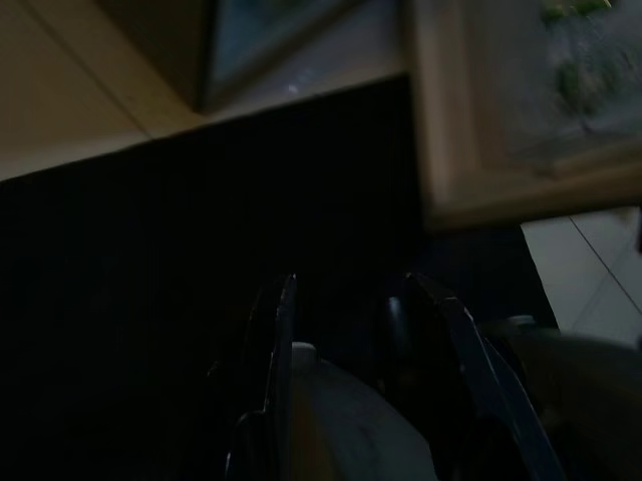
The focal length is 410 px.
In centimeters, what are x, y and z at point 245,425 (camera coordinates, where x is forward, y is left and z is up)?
(6.5, 1.3, -2.9)

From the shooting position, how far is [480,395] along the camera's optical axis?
0.227ft

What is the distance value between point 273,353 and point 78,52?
655 mm

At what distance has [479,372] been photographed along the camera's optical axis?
7.3 centimetres

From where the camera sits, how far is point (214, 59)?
0.483 metres

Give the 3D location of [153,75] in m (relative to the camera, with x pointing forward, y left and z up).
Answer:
(0.603, 0.249, 0.239)

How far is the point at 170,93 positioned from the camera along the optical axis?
0.611m

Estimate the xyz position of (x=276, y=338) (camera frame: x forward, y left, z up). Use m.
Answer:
(0.080, 0.009, -0.019)

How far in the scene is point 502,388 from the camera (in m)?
0.071

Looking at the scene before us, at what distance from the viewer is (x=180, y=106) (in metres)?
0.614

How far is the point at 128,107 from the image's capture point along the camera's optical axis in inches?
23.09

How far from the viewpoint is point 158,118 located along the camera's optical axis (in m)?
0.603

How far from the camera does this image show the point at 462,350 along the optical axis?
0.077 m

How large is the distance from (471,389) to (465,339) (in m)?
0.011
